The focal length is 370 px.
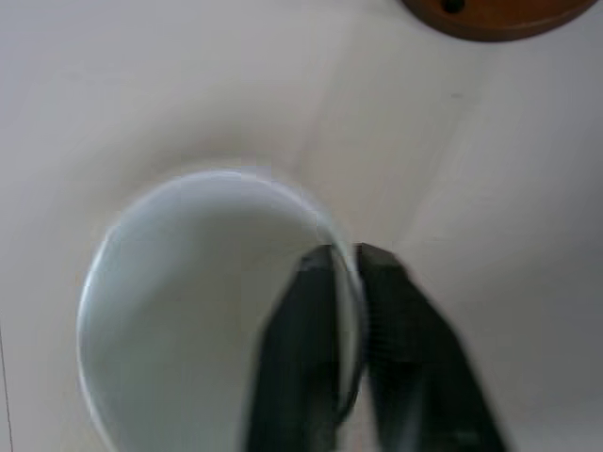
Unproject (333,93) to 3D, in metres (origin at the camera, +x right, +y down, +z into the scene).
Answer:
(0.015, -0.064, 0.178)

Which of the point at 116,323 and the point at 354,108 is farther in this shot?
the point at 354,108

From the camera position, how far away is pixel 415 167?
16.5 centimetres

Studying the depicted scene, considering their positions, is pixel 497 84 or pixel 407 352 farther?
pixel 497 84

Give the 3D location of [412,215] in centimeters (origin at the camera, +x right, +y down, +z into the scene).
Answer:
(4.8, -0.5, 16.1)

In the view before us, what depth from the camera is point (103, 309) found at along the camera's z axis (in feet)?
0.32

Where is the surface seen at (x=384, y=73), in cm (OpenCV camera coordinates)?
(3.9, -7.2, 17.4)

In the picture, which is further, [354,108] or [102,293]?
[354,108]

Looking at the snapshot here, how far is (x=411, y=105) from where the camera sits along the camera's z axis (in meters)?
0.17

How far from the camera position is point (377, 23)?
0.586 feet

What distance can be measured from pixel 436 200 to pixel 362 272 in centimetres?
9.4

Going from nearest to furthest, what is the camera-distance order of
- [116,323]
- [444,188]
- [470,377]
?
[470,377] → [116,323] → [444,188]

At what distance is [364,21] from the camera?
180 mm

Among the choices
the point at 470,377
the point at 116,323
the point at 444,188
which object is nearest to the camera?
the point at 470,377

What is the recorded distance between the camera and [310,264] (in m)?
0.08

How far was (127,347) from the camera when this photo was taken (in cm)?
9.8

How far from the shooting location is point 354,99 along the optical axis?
175 millimetres

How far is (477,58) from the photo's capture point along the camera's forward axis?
0.17 m

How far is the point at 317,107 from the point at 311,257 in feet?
0.38

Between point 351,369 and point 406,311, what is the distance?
18 mm

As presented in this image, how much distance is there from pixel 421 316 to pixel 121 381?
0.250 feet

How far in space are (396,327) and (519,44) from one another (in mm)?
163

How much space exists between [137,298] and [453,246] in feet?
0.40
